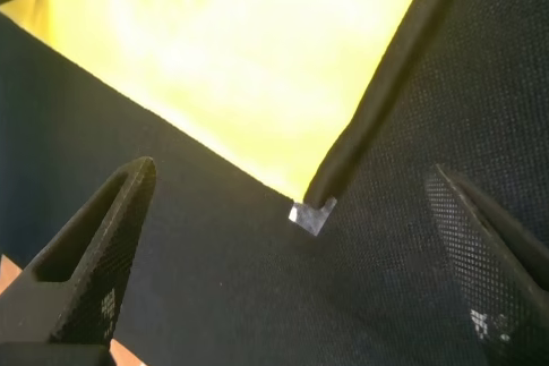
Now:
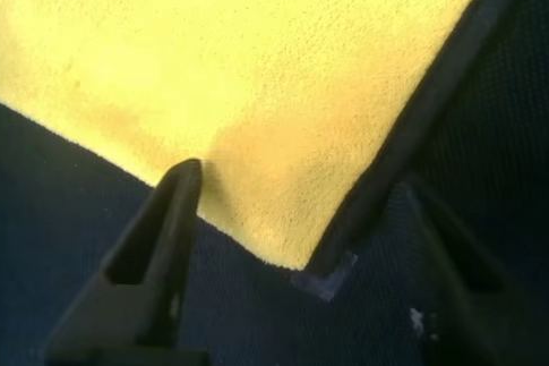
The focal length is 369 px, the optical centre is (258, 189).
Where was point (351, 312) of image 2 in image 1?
[331, 245]
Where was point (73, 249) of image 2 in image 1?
hidden
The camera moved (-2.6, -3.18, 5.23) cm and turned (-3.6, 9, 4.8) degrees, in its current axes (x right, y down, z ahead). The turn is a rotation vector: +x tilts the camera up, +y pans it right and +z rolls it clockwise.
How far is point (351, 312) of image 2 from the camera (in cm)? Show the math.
Match in image 1: (331, 245)
Lens distortion: small
With the camera's turn undone = (331, 245) rotated by (3.6, -9, -4.8) degrees = (275, 217)
Disparity in y = 217 - 312 = -95 px
Pixels from centre = 217 - 189 = 28 px
Depth = (focal length * move down - pixels from centre * move ahead) / disparity = (369 * (-3.18) - 28 * 5.23) / (-95) = (-1173.42 - 146.44) / (-95) = -1319.86 / (-95) = 13.9 cm
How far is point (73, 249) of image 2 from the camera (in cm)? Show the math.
Match in image 1: hidden, so can't triangulate
Estimated depth ~ 16.6 cm
